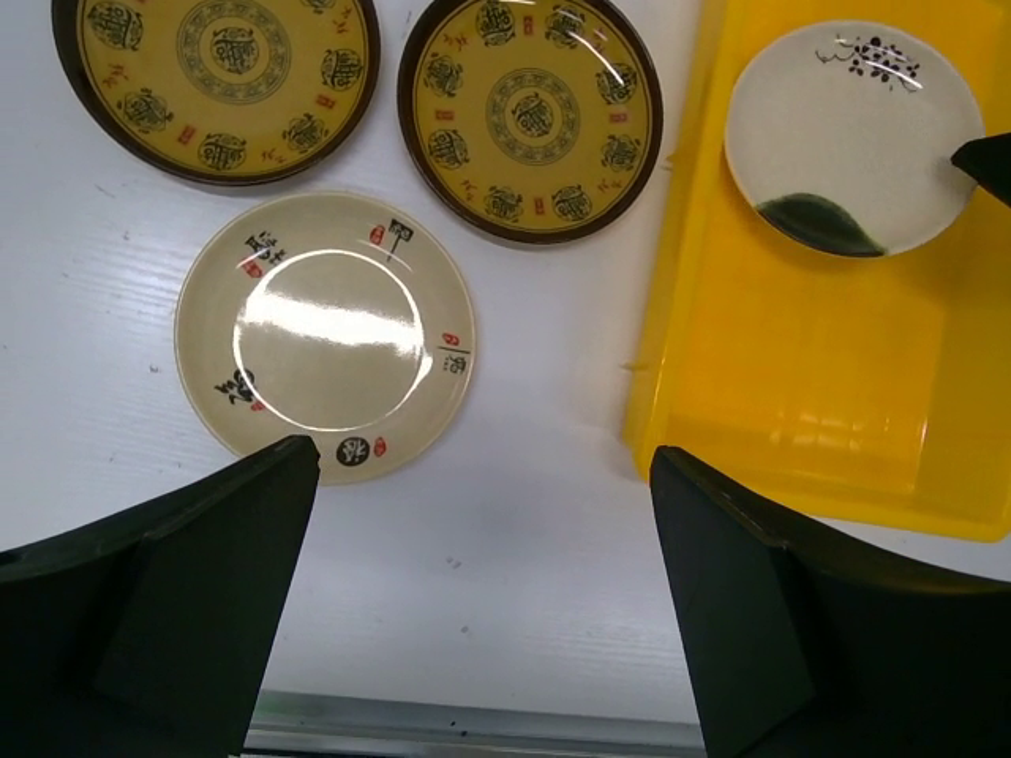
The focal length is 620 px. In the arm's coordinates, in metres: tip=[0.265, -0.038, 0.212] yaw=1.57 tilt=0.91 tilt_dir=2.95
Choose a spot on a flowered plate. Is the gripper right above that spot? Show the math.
Flowered plate: at (324, 316)
Where the gripper would land: (409, 417)
Gap right in the image ~ -0.046 m
Gap up in the image ~ 0.053 m
Image right, in the arm's axes = (cos(yaw), sin(yaw)) = (cos(1.57), sin(1.57)) = (0.001, 1.000)
Image up, in the arm's axes = (-sin(yaw), cos(yaw)) = (-1.000, 0.001)
Move = gap right * image right + gap up * image up = -0.046 * (0.001, 1.000) + 0.053 * (-1.000, 0.001) = (-0.053, -0.046) m
Target = tip + move = (0.265, -0.038) + (-0.053, -0.046) = (0.212, -0.084) m
Length of the move = sqrt((-0.053)**2 + (-0.046)**2) = 0.070 m
Lined up (within 0.02 m)? 0.070 >= 0.02, so no
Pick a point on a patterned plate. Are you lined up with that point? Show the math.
Patterned plate: at (531, 109)
Where the gripper would land: (409, 417)
Gap right in the image ~ 0.066 m
Gap up in the image ~ 0.175 m
Image right, in the arm's axes = (cos(yaw), sin(yaw)) = (cos(1.57), sin(1.57)) = (0.001, 1.000)
Image up, in the arm's axes = (-sin(yaw), cos(yaw)) = (-1.000, 0.001)
Move = gap right * image right + gap up * image up = 0.066 * (0.001, 1.000) + 0.175 * (-1.000, 0.001) = (-0.175, 0.066) m
Target = tip + move = (0.265, -0.038) + (-0.175, 0.066) = (0.090, 0.028) m
Length of the move = sqrt((-0.175)**2 + 0.066**2) = 0.187 m
Lined up (within 0.02 m)? 0.187 >= 0.02, so no
